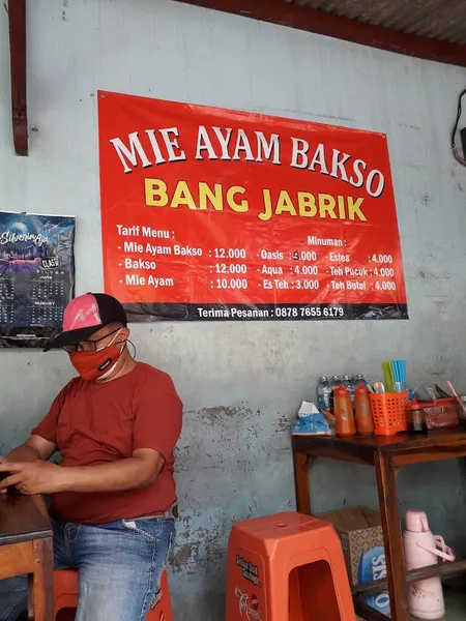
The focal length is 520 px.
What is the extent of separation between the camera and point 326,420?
2.54 metres

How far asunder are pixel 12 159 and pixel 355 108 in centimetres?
193

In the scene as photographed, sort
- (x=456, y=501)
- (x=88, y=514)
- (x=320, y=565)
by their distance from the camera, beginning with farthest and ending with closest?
(x=456, y=501)
(x=320, y=565)
(x=88, y=514)

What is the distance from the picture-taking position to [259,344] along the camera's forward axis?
103 inches

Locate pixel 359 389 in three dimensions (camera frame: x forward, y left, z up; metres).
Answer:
(2.50, -0.61, -0.38)

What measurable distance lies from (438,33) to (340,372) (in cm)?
225

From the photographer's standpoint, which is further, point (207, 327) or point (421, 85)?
point (421, 85)

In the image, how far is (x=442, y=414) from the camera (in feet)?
8.23

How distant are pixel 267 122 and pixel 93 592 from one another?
7.65ft

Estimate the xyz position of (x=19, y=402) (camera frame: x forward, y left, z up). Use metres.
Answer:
(2.16, 0.89, -0.38)

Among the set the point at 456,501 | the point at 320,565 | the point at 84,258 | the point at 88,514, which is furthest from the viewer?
the point at 456,501

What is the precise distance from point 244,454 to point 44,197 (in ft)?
4.96

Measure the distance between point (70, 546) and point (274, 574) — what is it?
674 mm

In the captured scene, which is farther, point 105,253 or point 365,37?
point 365,37

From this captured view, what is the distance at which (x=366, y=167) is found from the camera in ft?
9.87

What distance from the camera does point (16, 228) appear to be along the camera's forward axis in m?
2.23

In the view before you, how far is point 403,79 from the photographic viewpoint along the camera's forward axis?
3244 mm

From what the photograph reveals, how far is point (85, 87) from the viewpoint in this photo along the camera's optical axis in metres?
2.47

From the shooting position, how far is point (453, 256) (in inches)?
125

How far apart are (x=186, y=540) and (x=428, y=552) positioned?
106 centimetres

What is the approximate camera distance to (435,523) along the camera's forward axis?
288 centimetres

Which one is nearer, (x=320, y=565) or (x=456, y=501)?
(x=320, y=565)

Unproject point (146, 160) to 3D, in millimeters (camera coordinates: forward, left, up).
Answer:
(2492, 414, 716)
